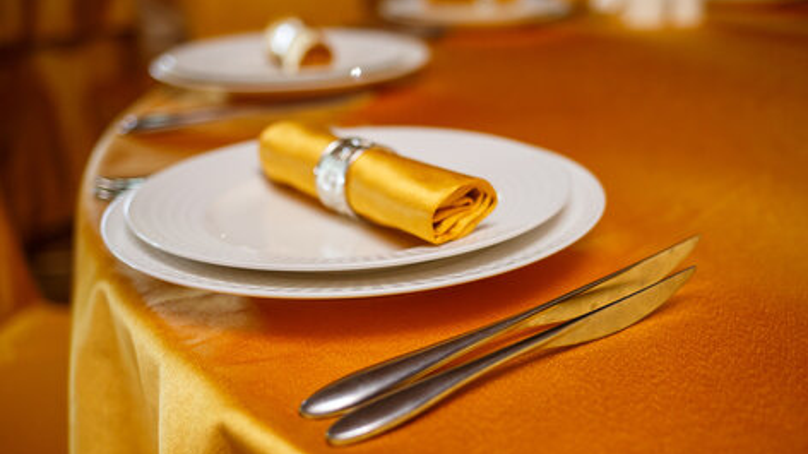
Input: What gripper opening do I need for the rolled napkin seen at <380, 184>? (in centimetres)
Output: Approximately 3.9 centimetres.
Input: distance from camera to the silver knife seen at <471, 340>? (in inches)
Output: Approximately 22.4 inches.
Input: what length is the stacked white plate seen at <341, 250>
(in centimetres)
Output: Approximately 27.7 centimetres.
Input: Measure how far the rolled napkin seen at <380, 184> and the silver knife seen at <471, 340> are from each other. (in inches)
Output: Approximately 5.2 inches.
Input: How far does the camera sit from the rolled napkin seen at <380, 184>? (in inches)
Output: Approximately 26.2 inches.
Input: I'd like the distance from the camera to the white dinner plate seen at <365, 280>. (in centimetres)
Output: Approximately 61.3 centimetres.
